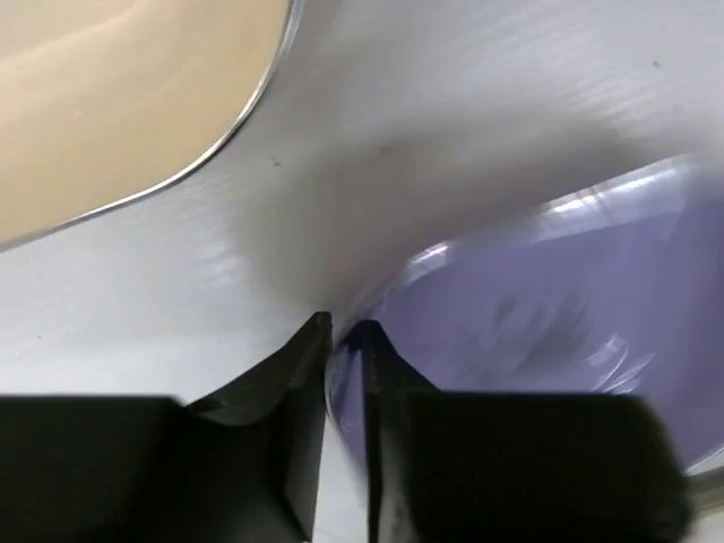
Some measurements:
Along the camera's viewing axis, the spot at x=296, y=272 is 0.140 meters out.
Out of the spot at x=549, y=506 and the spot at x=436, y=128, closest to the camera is the spot at x=549, y=506.
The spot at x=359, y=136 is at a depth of 0.118 meters.
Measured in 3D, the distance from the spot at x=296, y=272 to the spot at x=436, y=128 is 0.060 meters.
